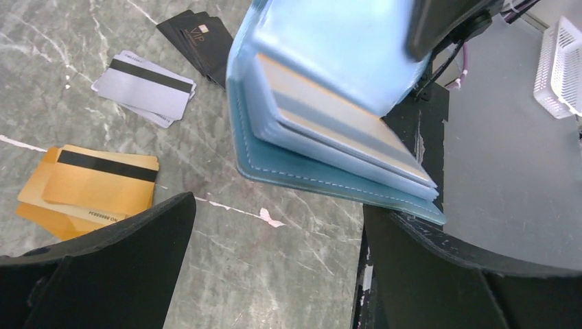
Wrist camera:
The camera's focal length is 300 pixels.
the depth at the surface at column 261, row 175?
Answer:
85 millimeters.
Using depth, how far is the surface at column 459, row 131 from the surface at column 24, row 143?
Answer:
577 millimeters.
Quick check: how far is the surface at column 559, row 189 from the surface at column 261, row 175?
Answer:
705 millimeters.
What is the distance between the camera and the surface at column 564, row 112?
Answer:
614 millimeters.
